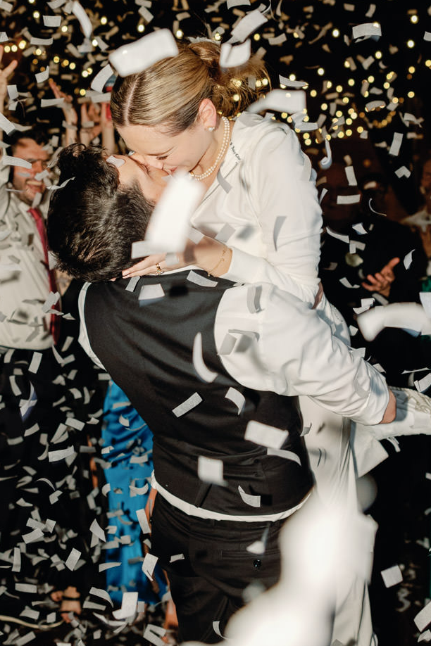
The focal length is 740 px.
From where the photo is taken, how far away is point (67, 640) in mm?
3333

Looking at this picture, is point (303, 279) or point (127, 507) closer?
point (303, 279)

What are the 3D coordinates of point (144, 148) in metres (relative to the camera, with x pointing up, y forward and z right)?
(0.48, 2.00, -0.19)

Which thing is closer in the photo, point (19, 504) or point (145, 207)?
point (145, 207)

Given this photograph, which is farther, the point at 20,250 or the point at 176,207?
the point at 20,250

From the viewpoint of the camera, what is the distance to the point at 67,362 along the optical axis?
3.63 metres

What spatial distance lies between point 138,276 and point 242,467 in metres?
0.50

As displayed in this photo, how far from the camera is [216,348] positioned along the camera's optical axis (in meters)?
1.47

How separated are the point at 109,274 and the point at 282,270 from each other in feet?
1.78

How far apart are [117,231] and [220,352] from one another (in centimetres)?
33

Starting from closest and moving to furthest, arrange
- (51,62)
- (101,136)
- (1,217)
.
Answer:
(1,217), (101,136), (51,62)

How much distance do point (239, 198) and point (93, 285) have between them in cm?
66

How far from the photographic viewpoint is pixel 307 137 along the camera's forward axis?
10.7 m

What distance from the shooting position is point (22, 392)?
3.29m

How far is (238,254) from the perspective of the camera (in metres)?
1.67

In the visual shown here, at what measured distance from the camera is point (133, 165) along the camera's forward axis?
5.45ft

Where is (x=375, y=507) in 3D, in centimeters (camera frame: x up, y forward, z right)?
(-83, 341, 72)

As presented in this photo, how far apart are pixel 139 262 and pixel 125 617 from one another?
2365mm

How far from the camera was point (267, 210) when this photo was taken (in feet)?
6.62

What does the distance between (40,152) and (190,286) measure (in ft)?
7.91

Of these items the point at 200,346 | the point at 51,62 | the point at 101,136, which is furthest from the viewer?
the point at 51,62

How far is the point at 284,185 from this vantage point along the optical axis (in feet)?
6.46

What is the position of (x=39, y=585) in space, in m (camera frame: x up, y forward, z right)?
(-1.32, 3.73, -0.88)
